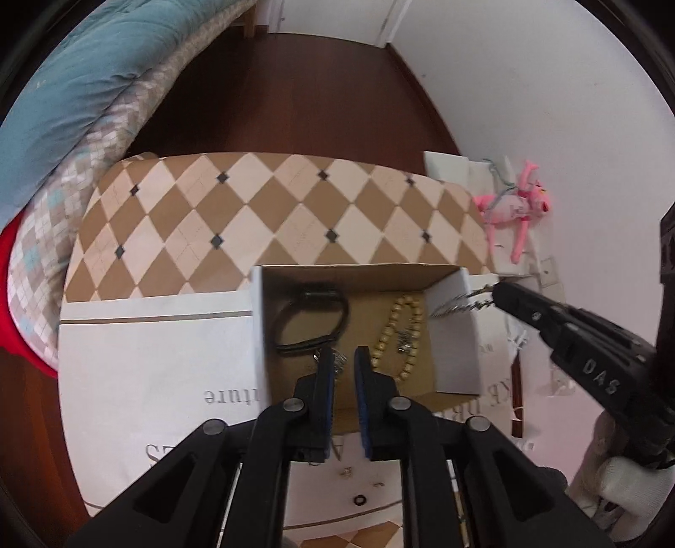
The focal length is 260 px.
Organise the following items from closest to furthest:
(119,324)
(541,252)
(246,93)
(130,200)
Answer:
(119,324), (130,200), (541,252), (246,93)

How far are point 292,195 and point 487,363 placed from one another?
1.020 ft

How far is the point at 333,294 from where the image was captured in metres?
0.22

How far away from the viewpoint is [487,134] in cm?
79.4

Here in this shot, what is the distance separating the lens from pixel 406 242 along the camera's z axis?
29.5cm

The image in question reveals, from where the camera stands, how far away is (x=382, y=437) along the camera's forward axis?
6.6cm

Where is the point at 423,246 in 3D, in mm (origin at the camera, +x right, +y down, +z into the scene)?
(102, -49, 300)

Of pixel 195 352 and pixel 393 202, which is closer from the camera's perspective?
pixel 195 352

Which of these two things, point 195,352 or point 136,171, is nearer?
point 195,352

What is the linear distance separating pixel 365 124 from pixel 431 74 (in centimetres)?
63.1

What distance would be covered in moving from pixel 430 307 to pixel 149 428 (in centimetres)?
31.5

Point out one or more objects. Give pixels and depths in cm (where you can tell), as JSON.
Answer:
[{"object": "box", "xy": [257, 321], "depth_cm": 16.1}, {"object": "silver chain", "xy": [457, 307]}]

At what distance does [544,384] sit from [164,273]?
99.9 cm

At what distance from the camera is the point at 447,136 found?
103.7cm

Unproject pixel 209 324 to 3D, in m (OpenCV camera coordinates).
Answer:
(-0.119, 0.035, 0.216)

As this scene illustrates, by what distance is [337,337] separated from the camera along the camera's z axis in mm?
232

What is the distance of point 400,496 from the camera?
0.672 ft

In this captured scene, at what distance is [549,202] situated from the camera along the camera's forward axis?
1.825ft
